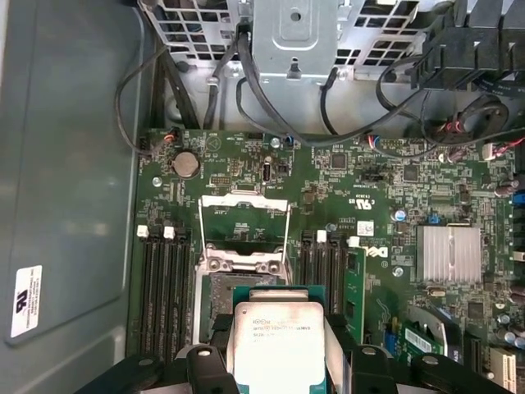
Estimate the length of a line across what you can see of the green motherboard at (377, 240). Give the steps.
Real size ~ 30.0 cm
Opposite edges: (133, 245), (512, 238)
Apparent size = sqrt((512 - 133)**2 + (245 - 238)**2) = 379 px
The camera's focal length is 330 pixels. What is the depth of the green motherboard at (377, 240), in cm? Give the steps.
Distance from the camera = focal length * real size / apparent size = 330 * 30.0 / 379 = 26.1 cm
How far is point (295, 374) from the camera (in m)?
0.153
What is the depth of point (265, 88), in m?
0.282
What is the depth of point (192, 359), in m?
0.105
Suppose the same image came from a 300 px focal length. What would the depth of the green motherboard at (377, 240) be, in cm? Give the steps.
Distance from the camera = focal length * real size / apparent size = 300 * 30.0 / 379 = 23.7 cm
